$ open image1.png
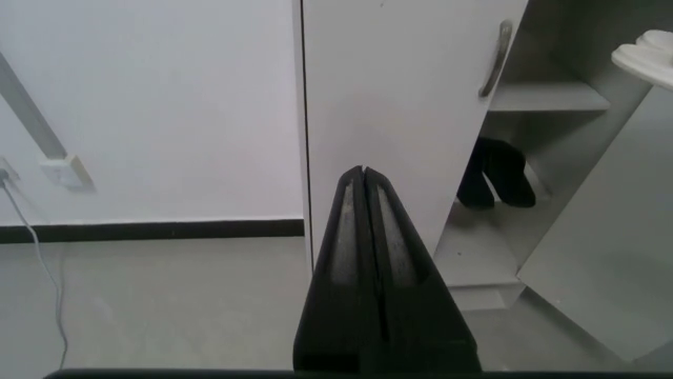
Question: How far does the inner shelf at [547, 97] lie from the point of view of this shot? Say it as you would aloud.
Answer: five hundred sixty-four millimetres

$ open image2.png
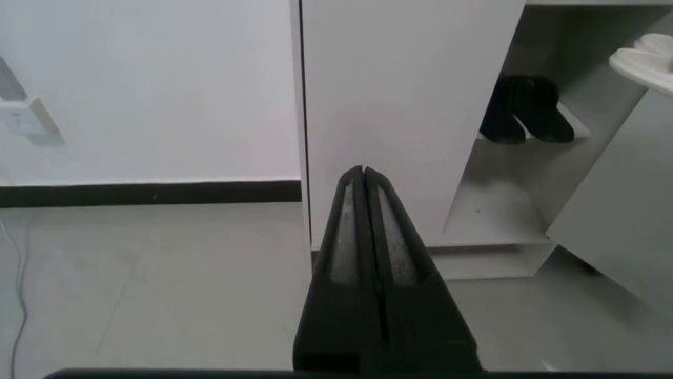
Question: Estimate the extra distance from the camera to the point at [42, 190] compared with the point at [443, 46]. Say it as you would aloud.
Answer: four hundred seventy-four millimetres

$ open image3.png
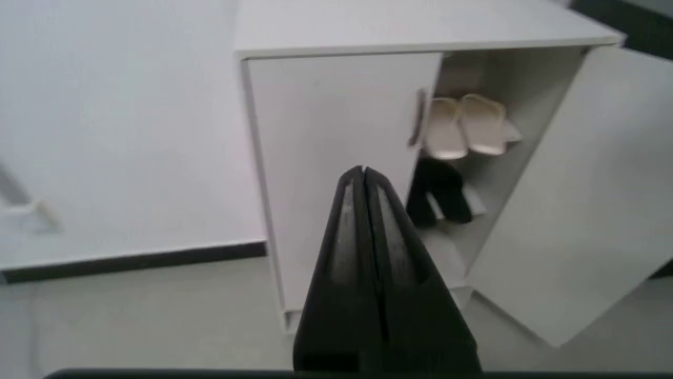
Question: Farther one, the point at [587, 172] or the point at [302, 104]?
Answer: the point at [587, 172]

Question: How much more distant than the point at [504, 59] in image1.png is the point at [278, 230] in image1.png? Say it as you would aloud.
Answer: six hundred twenty-seven millimetres

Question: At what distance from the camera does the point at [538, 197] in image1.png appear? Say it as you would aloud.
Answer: seven hundred twenty-three millimetres

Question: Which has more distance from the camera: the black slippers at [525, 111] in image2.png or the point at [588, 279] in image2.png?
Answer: the point at [588, 279] in image2.png

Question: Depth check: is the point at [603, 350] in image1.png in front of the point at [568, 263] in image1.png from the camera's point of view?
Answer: no

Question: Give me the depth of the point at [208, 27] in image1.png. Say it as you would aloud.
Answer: six hundred forty-six millimetres

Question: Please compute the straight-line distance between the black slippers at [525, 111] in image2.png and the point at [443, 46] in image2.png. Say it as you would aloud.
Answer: three hundred fifteen millimetres

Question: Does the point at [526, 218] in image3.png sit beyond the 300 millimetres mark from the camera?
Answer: yes

